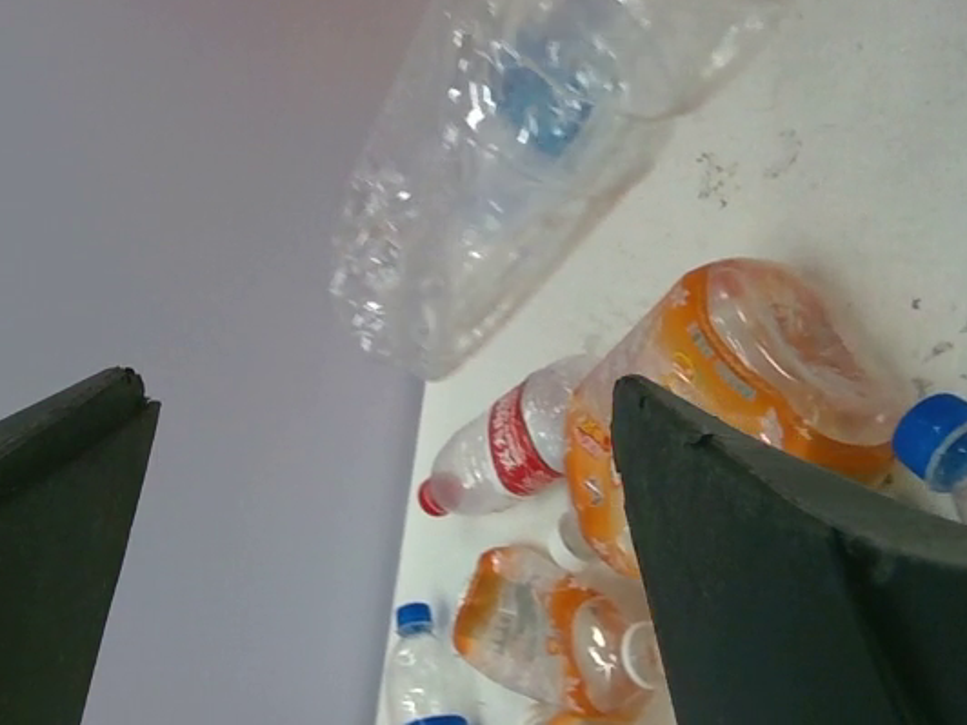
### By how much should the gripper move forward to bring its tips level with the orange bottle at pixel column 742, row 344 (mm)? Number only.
101

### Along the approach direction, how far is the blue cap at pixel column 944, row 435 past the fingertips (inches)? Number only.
1.9

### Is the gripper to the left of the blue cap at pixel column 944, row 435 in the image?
yep

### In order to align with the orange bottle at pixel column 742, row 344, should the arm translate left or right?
right

